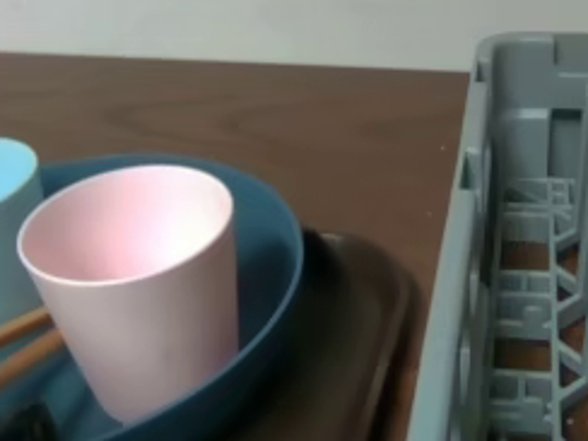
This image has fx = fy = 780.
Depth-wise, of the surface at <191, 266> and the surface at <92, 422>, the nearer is the surface at <191, 266>.
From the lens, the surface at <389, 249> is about 16 in away.
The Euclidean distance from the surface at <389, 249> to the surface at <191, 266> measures 6 in.
